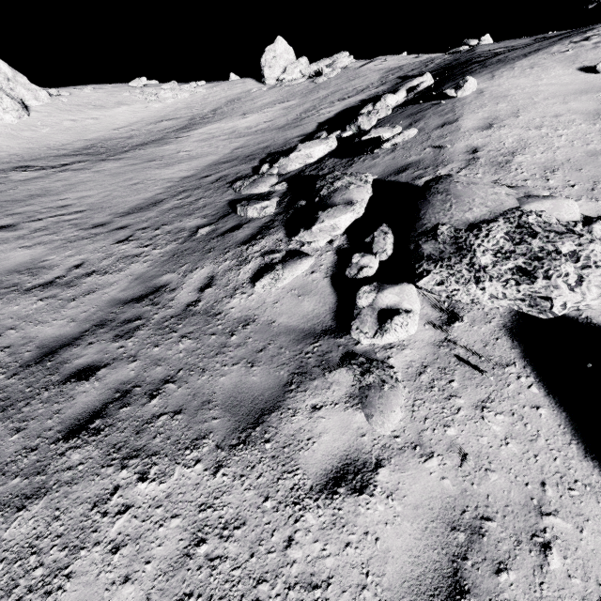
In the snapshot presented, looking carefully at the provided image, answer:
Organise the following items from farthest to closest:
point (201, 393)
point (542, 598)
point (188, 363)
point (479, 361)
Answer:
1. point (188, 363)
2. point (201, 393)
3. point (479, 361)
4. point (542, 598)

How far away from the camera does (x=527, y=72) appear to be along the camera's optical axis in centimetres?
914

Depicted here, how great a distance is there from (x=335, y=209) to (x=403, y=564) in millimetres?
4881

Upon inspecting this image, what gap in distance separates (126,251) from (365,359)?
684cm

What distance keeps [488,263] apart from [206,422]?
3.78m

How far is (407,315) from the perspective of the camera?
3.72 m

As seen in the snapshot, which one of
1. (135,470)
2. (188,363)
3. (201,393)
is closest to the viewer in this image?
(135,470)

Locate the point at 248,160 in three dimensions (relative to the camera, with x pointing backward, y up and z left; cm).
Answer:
(-1221, 570, 212)

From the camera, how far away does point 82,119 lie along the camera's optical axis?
2550cm

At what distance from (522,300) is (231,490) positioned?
3.62 meters

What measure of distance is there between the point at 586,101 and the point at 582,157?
9.69ft

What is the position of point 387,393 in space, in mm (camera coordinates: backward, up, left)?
(-3307, -1028, -956)

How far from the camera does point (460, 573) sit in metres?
2.25

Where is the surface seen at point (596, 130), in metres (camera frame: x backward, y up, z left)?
(-6.12, 3.45, -6.04)

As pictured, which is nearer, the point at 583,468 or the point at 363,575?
the point at 363,575

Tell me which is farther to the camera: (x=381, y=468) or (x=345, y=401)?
(x=345, y=401)

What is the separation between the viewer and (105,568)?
8.44 ft

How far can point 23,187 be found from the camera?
558 inches

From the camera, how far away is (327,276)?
4.96 m

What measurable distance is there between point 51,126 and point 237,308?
30576mm

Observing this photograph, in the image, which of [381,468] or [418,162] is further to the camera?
[418,162]

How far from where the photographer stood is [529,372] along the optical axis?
3.27 metres

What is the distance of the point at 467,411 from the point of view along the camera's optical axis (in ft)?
10.1
